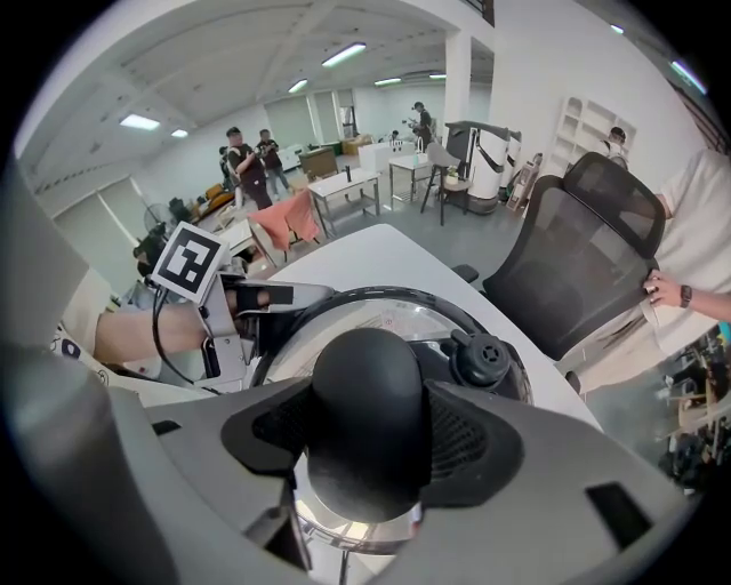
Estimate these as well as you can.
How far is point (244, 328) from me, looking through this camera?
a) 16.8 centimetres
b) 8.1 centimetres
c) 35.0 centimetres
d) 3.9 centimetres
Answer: a
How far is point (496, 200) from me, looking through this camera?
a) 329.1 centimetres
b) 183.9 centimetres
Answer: b
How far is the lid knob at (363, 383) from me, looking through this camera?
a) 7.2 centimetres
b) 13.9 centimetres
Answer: a
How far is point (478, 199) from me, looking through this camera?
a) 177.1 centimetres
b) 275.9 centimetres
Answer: a
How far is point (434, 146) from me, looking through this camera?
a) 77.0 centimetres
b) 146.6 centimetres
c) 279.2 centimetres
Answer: b
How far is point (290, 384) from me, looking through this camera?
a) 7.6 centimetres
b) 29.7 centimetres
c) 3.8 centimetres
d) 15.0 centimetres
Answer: a
